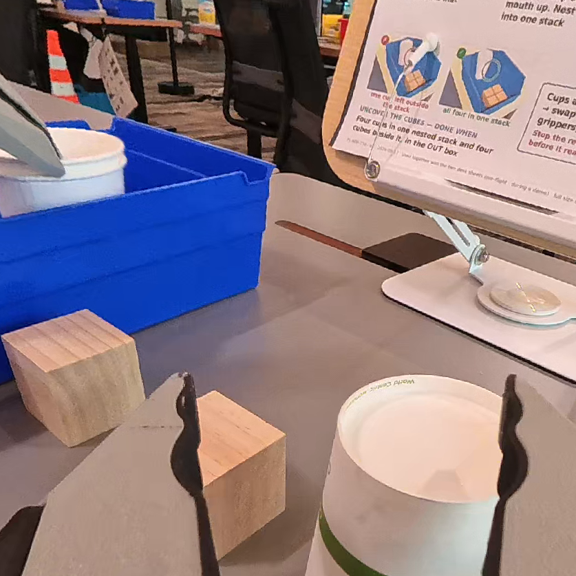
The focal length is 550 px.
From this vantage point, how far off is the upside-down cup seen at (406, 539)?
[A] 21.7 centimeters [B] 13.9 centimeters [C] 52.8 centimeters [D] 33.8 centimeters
[B] 13.9 centimeters
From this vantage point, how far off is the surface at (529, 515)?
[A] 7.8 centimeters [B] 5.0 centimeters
[A] 7.8 centimeters
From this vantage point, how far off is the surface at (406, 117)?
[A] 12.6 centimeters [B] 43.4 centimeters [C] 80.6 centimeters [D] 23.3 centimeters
[B] 43.4 centimeters
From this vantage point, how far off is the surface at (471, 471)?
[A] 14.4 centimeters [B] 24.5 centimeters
[A] 14.4 centimeters
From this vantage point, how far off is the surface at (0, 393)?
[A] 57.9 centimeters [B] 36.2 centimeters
[B] 36.2 centimeters
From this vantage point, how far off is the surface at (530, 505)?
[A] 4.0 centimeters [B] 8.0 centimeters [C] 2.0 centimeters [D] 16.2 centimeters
[B] 8.0 centimeters
